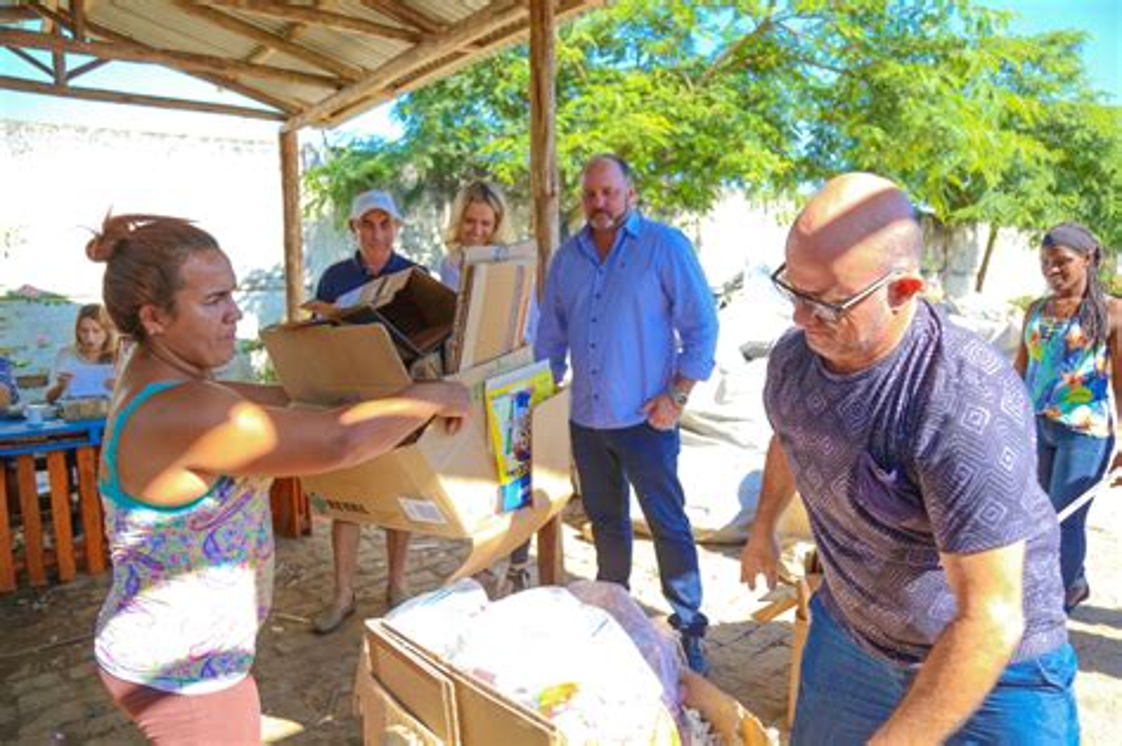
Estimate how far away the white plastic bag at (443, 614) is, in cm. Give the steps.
Edges: (470, 578), (420, 646)
True span ≈ 20.9 cm
Span in pixels = √((470 − 420)² + (646 − 578)²) = 84 px
Focal length ≈ 840 px
Depth = focal length × true span ÷ span in pixels = 840 × 20.9 ÷ 84 = 209.0 cm
